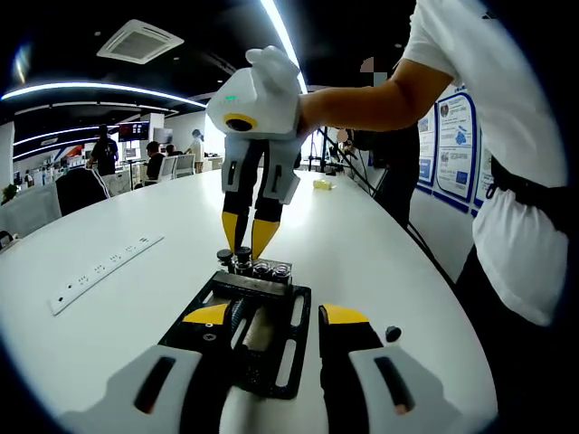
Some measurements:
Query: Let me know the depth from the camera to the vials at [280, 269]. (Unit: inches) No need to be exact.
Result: 8 in
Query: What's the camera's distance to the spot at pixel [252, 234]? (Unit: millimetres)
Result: 192 mm
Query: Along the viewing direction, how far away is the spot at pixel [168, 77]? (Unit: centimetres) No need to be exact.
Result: 289 cm
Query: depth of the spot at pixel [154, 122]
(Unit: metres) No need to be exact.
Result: 4.68 m
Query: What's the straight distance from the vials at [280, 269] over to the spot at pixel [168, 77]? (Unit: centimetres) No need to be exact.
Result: 502 cm
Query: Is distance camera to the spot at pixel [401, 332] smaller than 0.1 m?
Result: No
